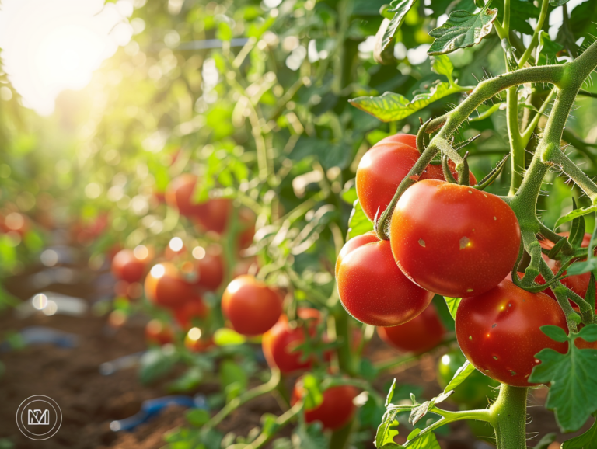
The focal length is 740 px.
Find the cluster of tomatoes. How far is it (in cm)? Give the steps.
Location: (443, 265)
Opposite edges: (357, 172), (534, 365)
Apparent size = sqrt((534 - 357)^2 + (365 - 172)^2) = 262 px
True size ≈ 14.4 cm
Distance = focal length * true size / apparent size = 740 * 14.4 / 262 = 40.7 cm
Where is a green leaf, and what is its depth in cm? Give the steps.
Location: (400, 102)
Opposite edges: (352, 105), (459, 91)
Apparent size = sqrt((459 - 352)^2 + (105 - 91)^2) = 108 px
True size ≈ 6.7 cm
Distance = focal length * true size / apparent size = 740 * 6.7 / 108 = 45.9 cm
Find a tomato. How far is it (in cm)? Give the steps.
Location: (453, 238)
Opposite edges: (392, 217), (515, 259)
Apparent size = sqrt((515 - 392)^2 + (259 - 217)^2) = 130 px
True size ≈ 6.9 cm
Distance = focal length * true size / apparent size = 740 * 6.9 / 130 = 39.3 cm
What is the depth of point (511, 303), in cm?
40.6
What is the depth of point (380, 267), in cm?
43.0
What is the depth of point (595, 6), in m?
0.553
